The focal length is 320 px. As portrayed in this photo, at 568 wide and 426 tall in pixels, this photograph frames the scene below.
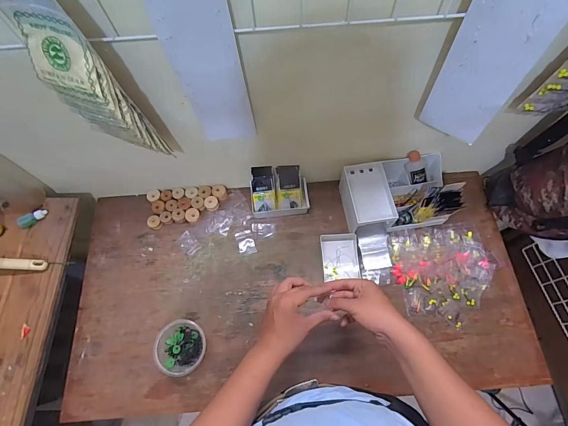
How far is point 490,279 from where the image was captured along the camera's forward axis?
718 millimetres

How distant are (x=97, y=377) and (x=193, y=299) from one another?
9.70 inches

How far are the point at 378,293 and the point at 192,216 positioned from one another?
0.48 meters

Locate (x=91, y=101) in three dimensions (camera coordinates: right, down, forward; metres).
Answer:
(-0.260, -0.150, 0.432)

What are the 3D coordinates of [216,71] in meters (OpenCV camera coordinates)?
(-0.096, -0.201, 0.456)

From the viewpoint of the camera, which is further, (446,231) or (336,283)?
(446,231)

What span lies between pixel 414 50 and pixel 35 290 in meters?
0.84

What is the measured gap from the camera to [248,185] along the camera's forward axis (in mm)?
785

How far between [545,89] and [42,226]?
997mm

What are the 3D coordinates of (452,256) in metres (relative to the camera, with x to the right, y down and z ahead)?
(0.384, 0.100, 0.732)

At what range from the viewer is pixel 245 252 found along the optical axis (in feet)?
2.52

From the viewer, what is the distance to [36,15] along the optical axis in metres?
0.37

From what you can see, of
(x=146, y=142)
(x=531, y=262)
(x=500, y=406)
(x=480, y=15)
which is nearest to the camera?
(x=480, y=15)

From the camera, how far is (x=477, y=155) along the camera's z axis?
0.84 meters

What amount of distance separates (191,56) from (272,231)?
45.0 cm

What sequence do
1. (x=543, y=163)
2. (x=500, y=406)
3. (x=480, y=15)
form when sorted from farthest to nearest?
(x=500, y=406) → (x=543, y=163) → (x=480, y=15)

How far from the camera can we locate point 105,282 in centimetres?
74.6

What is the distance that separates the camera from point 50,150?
0.71 m

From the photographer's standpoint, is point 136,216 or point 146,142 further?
point 136,216

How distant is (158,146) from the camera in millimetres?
554

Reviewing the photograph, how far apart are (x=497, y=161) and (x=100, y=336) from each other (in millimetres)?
1022

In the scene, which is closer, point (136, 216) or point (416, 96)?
point (416, 96)

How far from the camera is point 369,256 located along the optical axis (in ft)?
2.46
